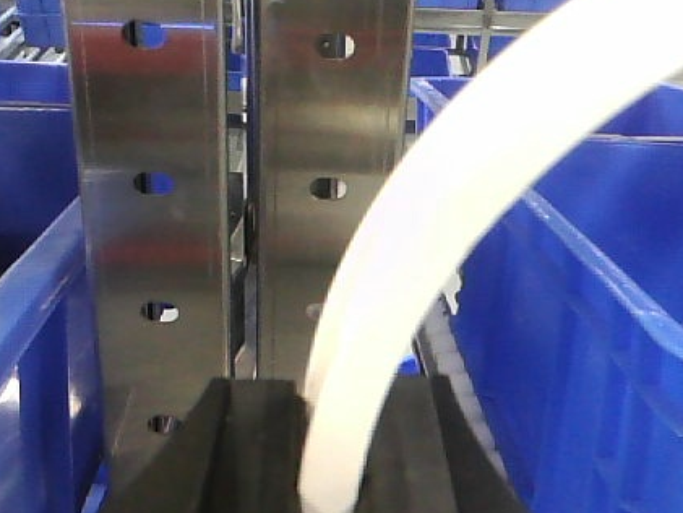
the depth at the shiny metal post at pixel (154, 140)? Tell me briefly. About 230 millimetres from the camera.
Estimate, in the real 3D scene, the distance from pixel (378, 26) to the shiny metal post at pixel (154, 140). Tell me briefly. Somewhere around 73 millimetres.
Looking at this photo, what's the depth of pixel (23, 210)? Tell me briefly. Roughly 643 millimetres.
